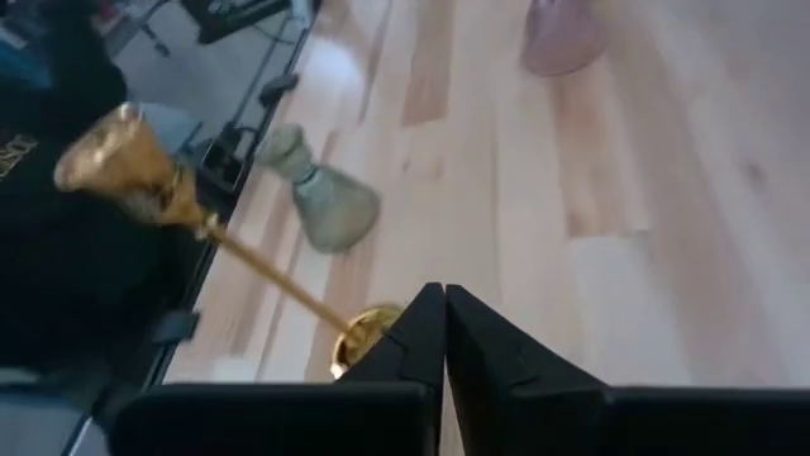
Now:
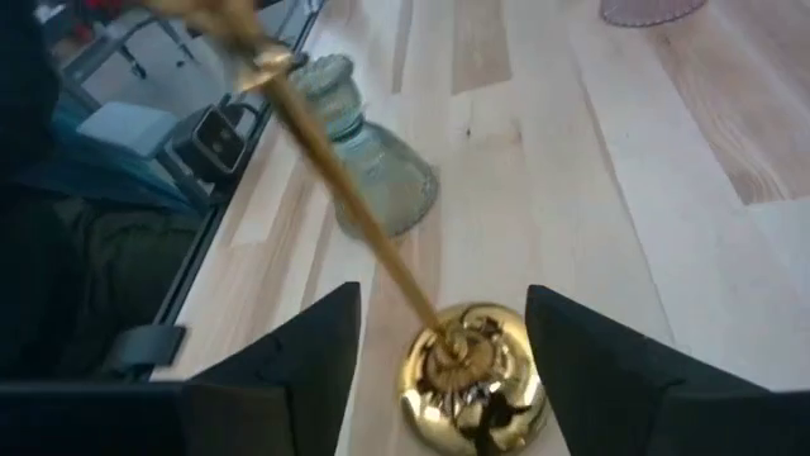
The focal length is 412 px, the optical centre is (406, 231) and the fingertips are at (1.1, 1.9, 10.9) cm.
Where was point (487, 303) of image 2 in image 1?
[392, 303]
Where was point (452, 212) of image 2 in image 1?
[386, 231]
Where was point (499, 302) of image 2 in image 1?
[397, 302]
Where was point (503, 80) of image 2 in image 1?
[439, 118]
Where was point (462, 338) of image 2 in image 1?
[366, 328]
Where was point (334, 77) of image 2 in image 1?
[291, 142]
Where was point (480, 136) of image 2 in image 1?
[414, 169]
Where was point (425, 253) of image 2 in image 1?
[363, 263]
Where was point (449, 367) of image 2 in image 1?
[359, 348]
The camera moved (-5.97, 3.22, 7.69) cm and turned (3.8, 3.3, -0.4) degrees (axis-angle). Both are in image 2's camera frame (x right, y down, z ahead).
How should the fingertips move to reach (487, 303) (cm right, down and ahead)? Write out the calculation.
Same point in image 1: (392, 303)
Lens distortion: small
Without the rotation = (392, 303) rotated by (-3.8, -3.3, 0.4) degrees = (367, 332)
Parallax in x = 367 - 487 = -120 px
Pixels from centre = 367 - 406 = -39 px
Depth = (focal length * move right - pixels from centre * move ahead) / parallax = (412 * (-5.97) - (-39) * 7.69) / (-120) = (-2459.64 - (-299.91)) / (-120) = -2159.73 / (-120) = 18.0 cm
Right of the camera = (x - centre x) * depth / focal length = (487 - 406) * 18.0 / 412 = 3.5 cm
Down from the camera = (y - centre y) * depth / focal length = (303 - 231) * 18.0 / 412 = 3.1 cm
From the fingertips = (right, down, depth) - fingertips = (3.5, 3.1, 18.0) - (1.1, 1.9, 10.9) = (2.4, 1.2, 7.1) cm
Would closing now pinch that exact spot? no
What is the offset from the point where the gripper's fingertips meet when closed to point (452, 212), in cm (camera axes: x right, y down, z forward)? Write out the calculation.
Same point in image 1: (386, 231)
Lens distortion: small
Without the rotation = (386, 231) rotated by (-3.8, -3.3, 0.4) degrees = (362, 258)
Parallax in x = 362 - 452 = -90 px
Pixels from centre = 362 - 406 = -44 px
Depth = (focal length * move right - pixels from centre * move ahead) / parallax = (412 * (-5.97) - (-44) * 7.69) / (-90) = (-2459.64 - (-338.36)) / (-90) = -2121.28 / (-90) = 23.6 cm
Right of the camera = (x - centre x) * depth / focal length = (452 - 406) * 23.6 / 412 = 2.6 cm
Down from the camera = (y - centre y) * depth / focal length = (212 - 231) * 23.6 / 412 = -1.1 cm
From the fingertips = (right, down, depth) - fingertips = (2.6, -1.1, 23.6) - (1.1, 1.9, 10.9) = (1.5, -3.0, 12.7) cm
Would closing now pinch that exact spot? no
